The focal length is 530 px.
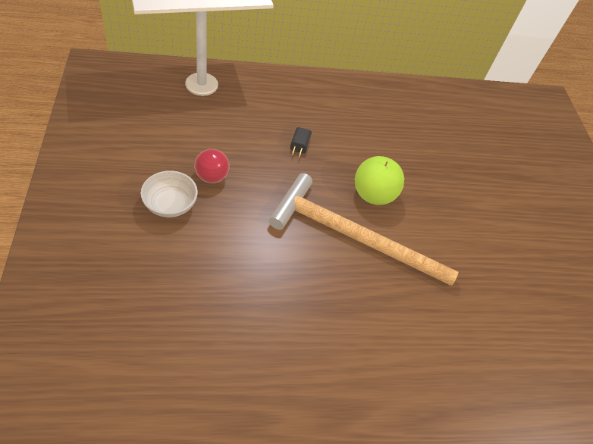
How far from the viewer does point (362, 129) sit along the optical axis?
101.5 centimetres

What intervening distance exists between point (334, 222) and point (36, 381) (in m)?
0.47

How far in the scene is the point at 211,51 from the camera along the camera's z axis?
4.714 ft

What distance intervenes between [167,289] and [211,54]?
881mm

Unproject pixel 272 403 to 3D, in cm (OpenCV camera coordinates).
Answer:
(-3.1, 23.7, 69.1)

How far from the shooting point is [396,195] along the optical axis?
875 mm

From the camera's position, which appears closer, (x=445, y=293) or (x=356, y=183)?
(x=445, y=293)

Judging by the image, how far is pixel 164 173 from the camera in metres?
0.85

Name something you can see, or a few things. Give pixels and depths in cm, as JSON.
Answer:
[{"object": "bowl", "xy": [169, 193], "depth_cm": 85.8}, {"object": "ball", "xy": [211, 166], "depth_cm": 84.5}, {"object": "hammer", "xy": [354, 231], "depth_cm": 84.3}, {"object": "plug", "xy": [300, 140], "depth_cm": 94.0}]

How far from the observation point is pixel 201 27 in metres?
0.91

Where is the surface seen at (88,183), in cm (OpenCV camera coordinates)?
(-33.6, -6.2, 85.2)

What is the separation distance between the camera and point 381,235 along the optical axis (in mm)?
845

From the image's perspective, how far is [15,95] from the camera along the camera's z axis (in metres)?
2.05

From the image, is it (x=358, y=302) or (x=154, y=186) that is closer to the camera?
(x=358, y=302)

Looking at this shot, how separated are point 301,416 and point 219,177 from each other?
39.0cm

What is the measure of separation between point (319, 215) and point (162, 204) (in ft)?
0.83

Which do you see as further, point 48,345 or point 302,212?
point 302,212

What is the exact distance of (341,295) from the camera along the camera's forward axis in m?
0.80
